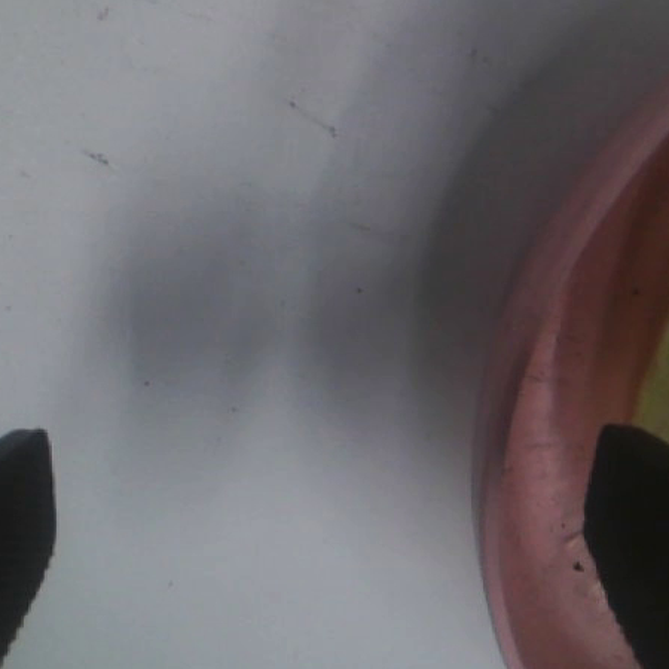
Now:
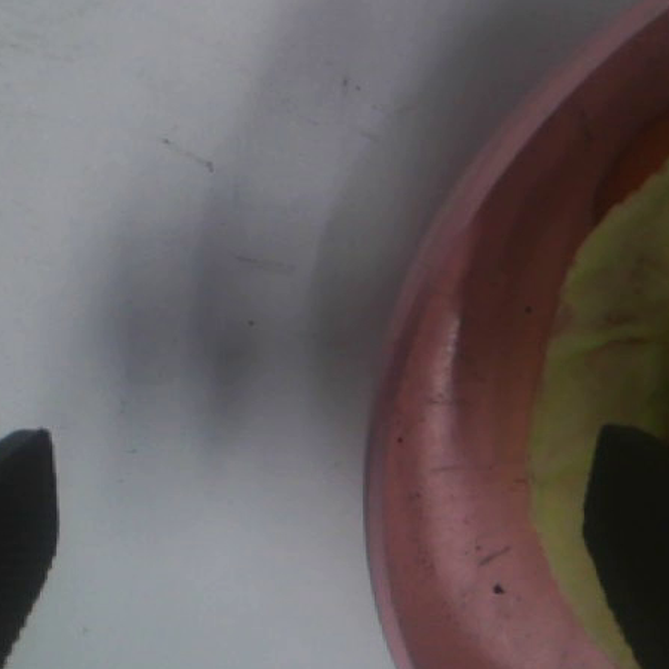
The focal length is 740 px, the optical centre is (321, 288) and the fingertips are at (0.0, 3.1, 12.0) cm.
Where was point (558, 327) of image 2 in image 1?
out of view
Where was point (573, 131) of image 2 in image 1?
out of view
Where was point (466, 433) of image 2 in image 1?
[562, 411]
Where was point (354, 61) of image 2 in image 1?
[484, 33]
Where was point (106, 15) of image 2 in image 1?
out of view
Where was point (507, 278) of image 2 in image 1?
[622, 258]
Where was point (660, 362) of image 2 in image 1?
out of view
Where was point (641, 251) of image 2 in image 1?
out of view
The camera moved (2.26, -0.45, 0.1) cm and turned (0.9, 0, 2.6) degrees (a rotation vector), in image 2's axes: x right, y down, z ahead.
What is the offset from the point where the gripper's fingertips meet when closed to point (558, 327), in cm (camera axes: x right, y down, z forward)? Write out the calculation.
Same point in image 1: out of view, so can't triangulate
Depth by eye ~ 13.9 cm
Right of the camera = (x - centre x) * depth / focal length = (558 - 321) * 13.9 / 740 = 4.5 cm
Down from the camera = (y - centre y) * depth / focal length = (327 - 288) * 13.9 / 740 = 0.7 cm
Offset = (right, down, depth) - fingertips = (4.5, 0.7, 13.9) - (0.0, 3.1, 12.0) = (4.5, -2.4, 1.9) cm
Between the fingers? no
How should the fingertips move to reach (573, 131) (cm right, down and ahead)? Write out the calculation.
Same point in image 1: out of view, so can't triangulate
Depth by eye ~ 13.6 cm
Right of the camera = (x - centre x) * depth / focal length = (573 - 321) * 13.6 / 740 = 4.6 cm
Down from the camera = (y - centre y) * depth / focal length = (131 - 288) * 13.6 / 740 = -2.9 cm
Offset = (right, down, depth) - fingertips = (4.6, -2.9, 13.6) - (0.0, 3.1, 12.0) = (4.6, -6.0, 1.6) cm
Between the fingers? no
